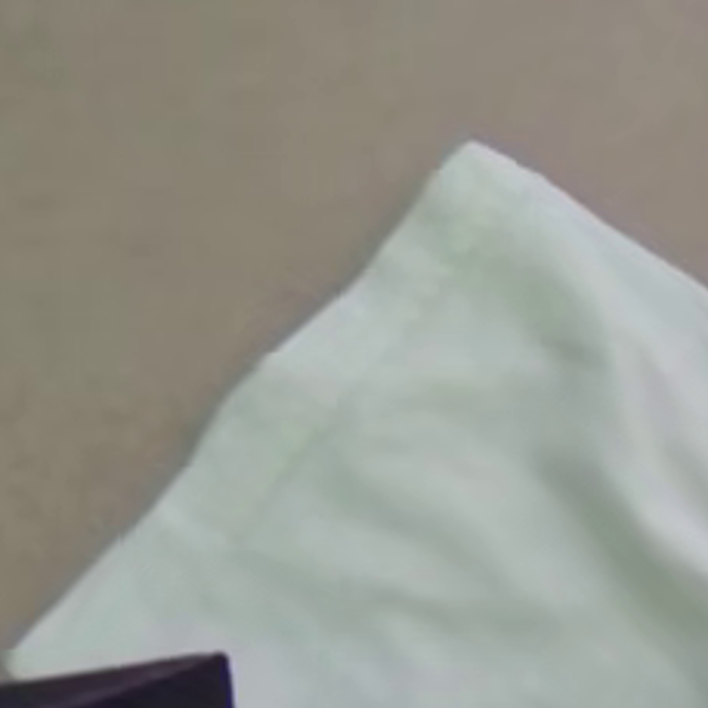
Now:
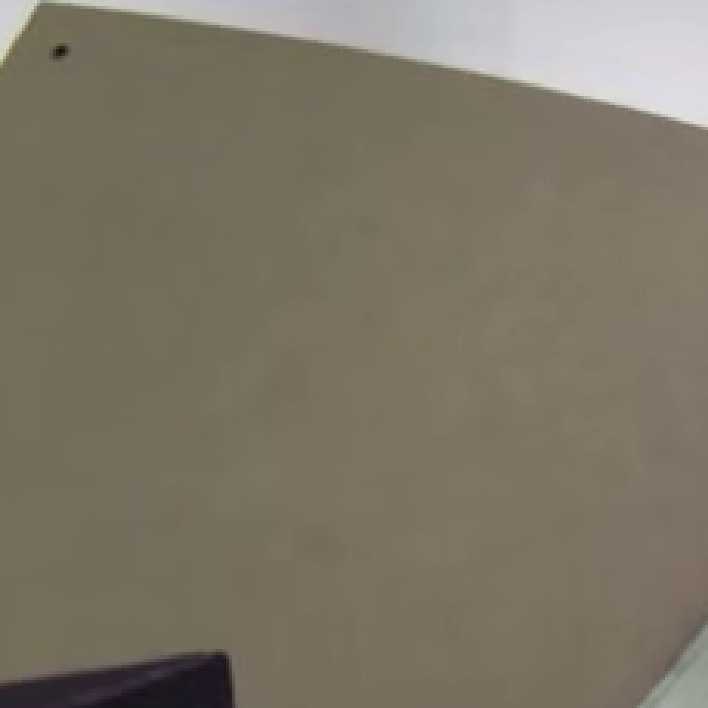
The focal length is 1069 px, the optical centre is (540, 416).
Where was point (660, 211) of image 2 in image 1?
[599, 14]
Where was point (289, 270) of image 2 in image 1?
[159, 104]
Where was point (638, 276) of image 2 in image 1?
[572, 91]
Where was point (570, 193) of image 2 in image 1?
out of view
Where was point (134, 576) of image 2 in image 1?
out of view
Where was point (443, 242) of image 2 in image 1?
[339, 60]
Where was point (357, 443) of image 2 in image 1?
[234, 304]
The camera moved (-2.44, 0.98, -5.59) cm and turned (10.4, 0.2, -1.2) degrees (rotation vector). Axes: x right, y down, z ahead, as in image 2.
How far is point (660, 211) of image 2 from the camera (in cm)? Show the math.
Same point in image 1: (599, 14)
Lens distortion: too large to triangulate
Estimated depth ≈ 38.0 cm
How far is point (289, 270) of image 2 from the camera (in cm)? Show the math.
Same point in image 1: (159, 104)
Lens distortion: too large to triangulate
Estimated depth ≈ 35.1 cm
